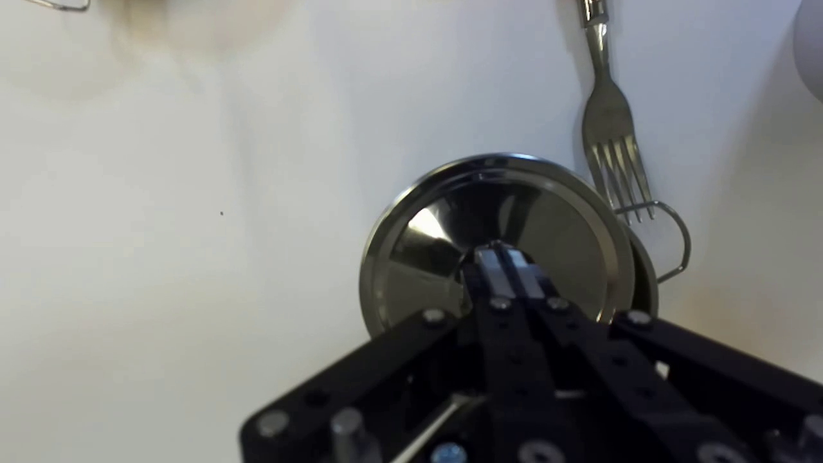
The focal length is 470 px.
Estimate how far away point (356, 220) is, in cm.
23.7
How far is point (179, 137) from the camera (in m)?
0.229
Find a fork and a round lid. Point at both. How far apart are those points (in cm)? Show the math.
Fork: at (609, 143), depth ~ 22.1 cm
Round lid: at (506, 198), depth ~ 16.6 cm
Difference in the image plane ~ 6.6 cm
Depth difference = 22.1 - 16.6 = 5.5 cm
Straight-line distance = sqrt(difference in the image plane**2 + depth difference**2) = sqrt(6.6**2 + 5.5**2) = 8.6 cm
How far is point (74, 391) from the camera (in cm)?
26.7
